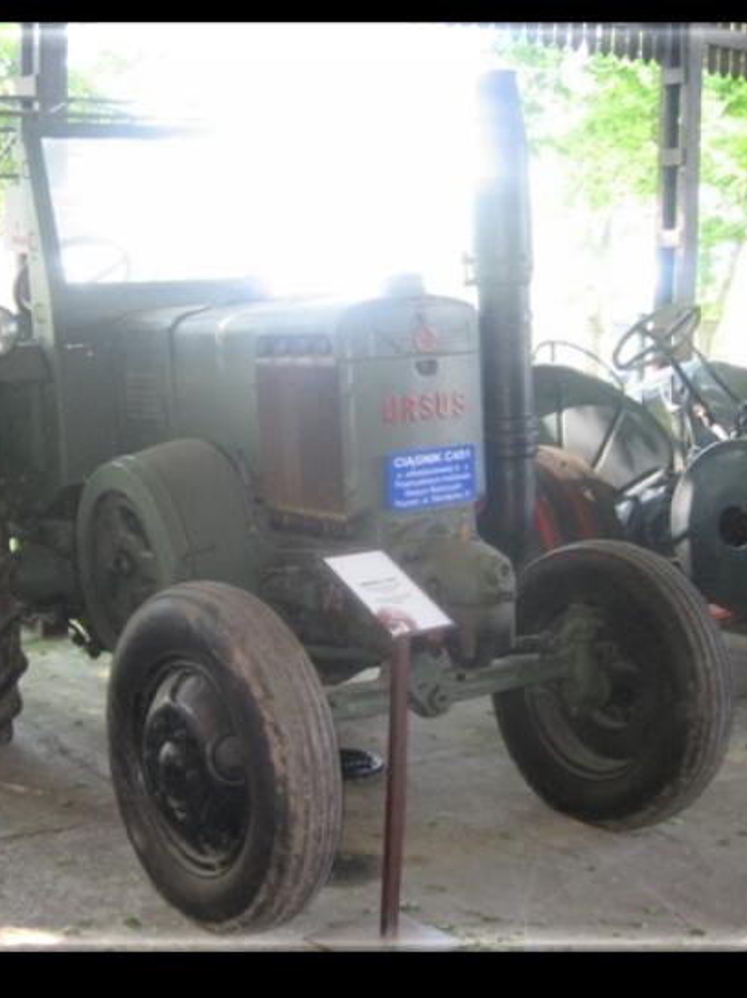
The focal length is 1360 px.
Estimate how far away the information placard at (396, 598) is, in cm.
329.7
